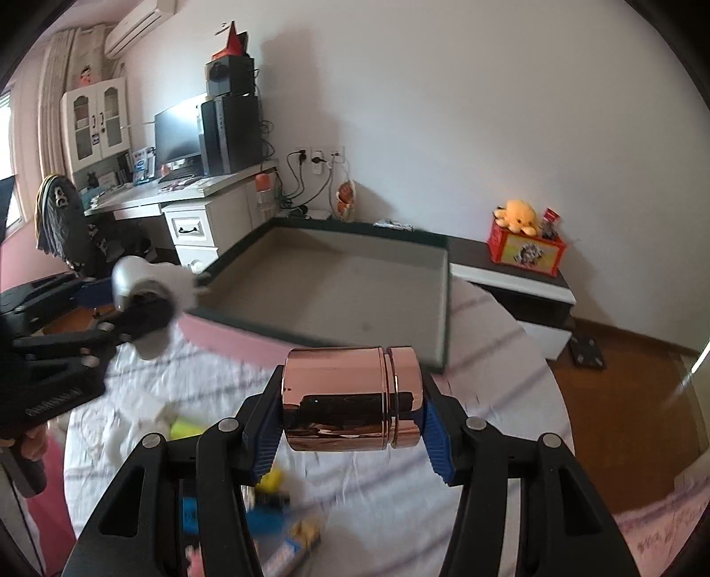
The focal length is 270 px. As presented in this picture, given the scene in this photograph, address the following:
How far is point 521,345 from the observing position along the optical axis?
10.52 inches

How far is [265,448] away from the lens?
75mm

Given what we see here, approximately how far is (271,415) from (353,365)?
3.6 cm

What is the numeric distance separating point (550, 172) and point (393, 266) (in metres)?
1.123

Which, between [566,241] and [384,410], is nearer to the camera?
[384,410]

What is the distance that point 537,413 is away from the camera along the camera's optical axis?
0.650 ft

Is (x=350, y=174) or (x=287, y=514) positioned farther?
(x=350, y=174)

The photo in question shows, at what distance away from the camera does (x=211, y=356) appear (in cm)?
26.5

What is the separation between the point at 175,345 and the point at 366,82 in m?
1.248

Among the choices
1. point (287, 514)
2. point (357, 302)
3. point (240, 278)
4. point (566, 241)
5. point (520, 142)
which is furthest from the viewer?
point (566, 241)

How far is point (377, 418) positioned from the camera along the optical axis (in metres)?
0.092

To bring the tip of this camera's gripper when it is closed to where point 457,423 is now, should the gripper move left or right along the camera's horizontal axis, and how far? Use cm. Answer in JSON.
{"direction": "right", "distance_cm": 3.3}

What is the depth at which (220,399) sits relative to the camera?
0.225 metres

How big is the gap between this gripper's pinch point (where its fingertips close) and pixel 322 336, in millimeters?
160

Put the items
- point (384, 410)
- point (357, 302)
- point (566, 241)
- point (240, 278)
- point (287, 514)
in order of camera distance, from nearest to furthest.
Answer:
point (384, 410)
point (287, 514)
point (357, 302)
point (240, 278)
point (566, 241)

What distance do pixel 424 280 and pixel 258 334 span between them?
237 millimetres

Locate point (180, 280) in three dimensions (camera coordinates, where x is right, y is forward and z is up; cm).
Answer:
(-10.2, 14.2, 1.4)

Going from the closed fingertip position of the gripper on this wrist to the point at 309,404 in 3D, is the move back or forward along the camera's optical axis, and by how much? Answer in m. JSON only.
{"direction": "back", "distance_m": 0.035}

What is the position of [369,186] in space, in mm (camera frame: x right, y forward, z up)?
(94, 1229, 564)

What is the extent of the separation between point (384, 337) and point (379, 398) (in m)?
0.192

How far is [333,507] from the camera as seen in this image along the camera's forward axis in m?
0.153

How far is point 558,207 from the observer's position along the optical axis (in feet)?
3.161

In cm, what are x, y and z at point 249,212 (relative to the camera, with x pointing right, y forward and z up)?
(-46.6, 116.6, 42.7)

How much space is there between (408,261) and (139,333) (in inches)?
13.93

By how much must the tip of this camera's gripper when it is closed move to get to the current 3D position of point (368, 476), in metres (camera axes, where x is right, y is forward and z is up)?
(0.013, 0.044, -0.090)

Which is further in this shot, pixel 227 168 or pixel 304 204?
pixel 304 204

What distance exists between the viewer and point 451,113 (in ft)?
2.977
